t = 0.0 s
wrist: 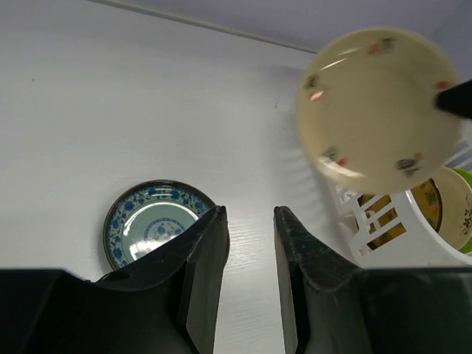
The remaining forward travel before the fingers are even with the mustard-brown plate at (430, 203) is 0.192 m.
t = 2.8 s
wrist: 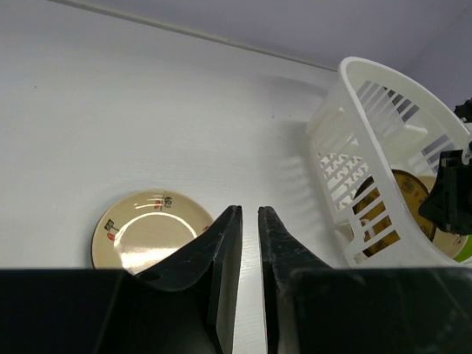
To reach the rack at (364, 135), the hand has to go right.
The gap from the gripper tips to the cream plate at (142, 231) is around 0.296 m.
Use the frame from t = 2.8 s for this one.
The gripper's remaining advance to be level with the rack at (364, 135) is 0.265 m.
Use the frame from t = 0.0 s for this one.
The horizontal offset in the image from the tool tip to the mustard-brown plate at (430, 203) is 0.249 m to the right.
